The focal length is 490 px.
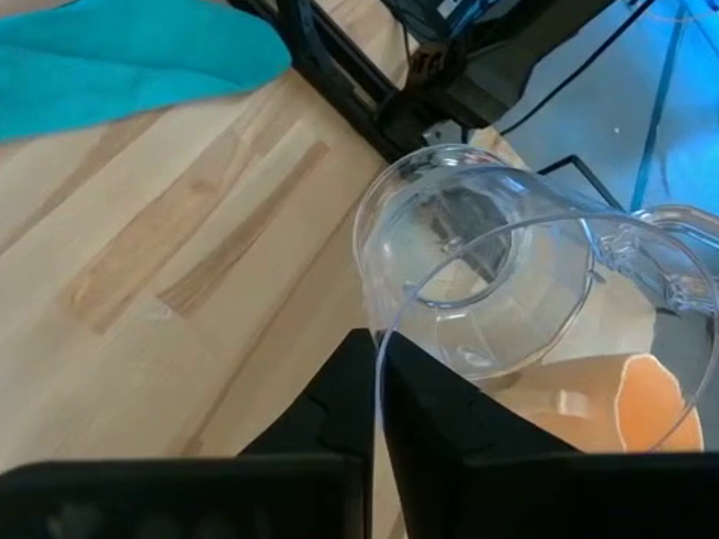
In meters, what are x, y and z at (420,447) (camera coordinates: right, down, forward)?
(0.009, 0.028, 0.078)

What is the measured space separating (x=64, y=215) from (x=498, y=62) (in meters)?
0.371

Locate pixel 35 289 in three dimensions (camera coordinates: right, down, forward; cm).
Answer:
(-22.9, 1.4, 33.5)

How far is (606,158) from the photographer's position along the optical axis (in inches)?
110.28

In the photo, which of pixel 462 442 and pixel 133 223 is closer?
pixel 462 442

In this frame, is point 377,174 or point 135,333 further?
point 377,174

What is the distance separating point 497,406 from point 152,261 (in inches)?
14.40

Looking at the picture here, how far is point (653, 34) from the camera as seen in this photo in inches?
148.73

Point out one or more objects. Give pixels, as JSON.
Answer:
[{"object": "orange mug", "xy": [624, 412]}]

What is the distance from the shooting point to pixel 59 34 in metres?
0.370

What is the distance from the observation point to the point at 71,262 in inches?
13.88

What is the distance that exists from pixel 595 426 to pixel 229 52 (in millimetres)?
430

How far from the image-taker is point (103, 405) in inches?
13.43

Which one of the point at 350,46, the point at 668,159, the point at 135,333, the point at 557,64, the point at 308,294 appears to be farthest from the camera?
the point at 668,159

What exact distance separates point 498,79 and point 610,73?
10.753ft

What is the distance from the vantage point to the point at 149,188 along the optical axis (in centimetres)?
39.9

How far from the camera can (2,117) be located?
339 millimetres

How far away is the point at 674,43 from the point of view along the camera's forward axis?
13.067ft
